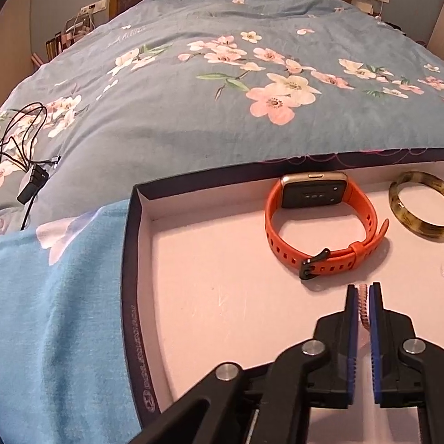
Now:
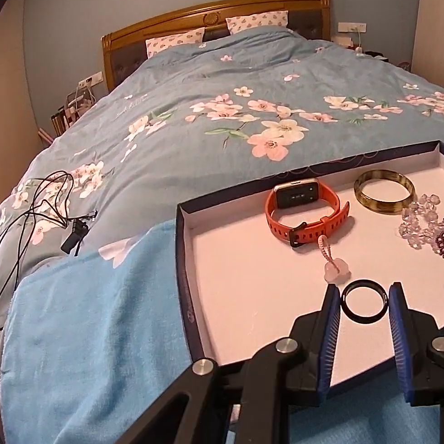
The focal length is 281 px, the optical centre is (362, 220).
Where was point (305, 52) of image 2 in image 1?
[323, 10]
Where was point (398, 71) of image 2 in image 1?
[420, 49]
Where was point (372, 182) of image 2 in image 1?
[409, 187]
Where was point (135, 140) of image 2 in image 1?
[117, 75]
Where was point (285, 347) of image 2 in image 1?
on the gripper
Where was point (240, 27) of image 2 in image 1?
out of view
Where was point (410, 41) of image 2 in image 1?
[431, 21]
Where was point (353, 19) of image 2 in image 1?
out of view
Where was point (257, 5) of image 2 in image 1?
out of view
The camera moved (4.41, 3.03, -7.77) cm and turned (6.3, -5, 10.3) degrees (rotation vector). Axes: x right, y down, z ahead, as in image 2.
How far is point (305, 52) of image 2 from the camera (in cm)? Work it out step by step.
In image 1: (323, 10)
Lens distortion: too large to triangulate
Estimated depth ≈ 142.8 cm
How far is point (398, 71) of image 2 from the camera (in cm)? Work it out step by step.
In image 1: (420, 49)
Lens distortion: too large to triangulate
Estimated depth ≈ 109.8 cm
